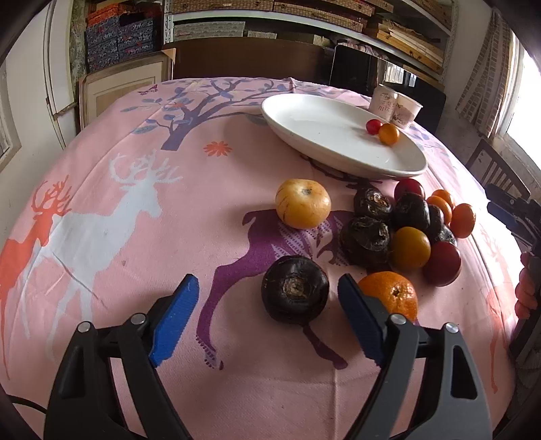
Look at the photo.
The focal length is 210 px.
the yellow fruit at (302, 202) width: 1.7 inches
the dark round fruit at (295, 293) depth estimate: 4.4 inches
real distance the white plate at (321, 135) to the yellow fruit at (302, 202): 7.0 inches
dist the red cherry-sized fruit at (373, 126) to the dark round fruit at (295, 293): 12.9 inches
